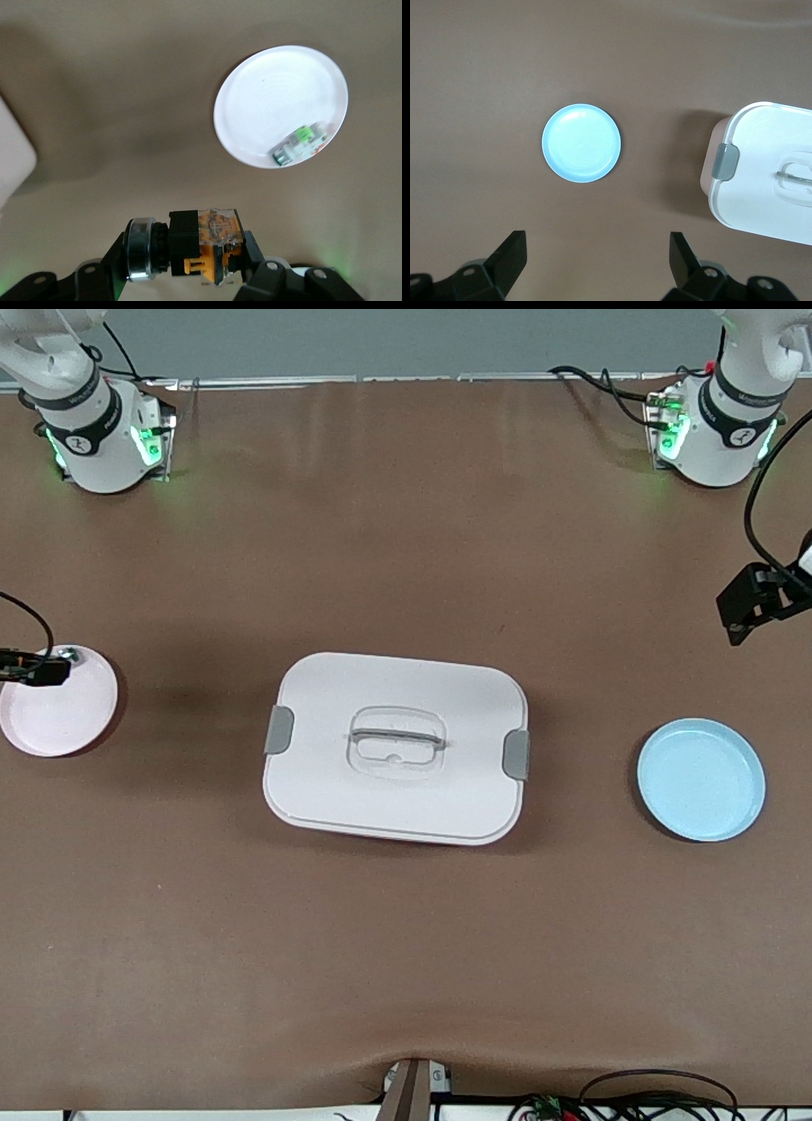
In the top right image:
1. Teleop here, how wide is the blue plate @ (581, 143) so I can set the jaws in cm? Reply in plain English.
I'd say 18.7 centimeters.
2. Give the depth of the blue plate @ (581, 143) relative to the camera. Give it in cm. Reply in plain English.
Somewhere near 57.9 centimeters.
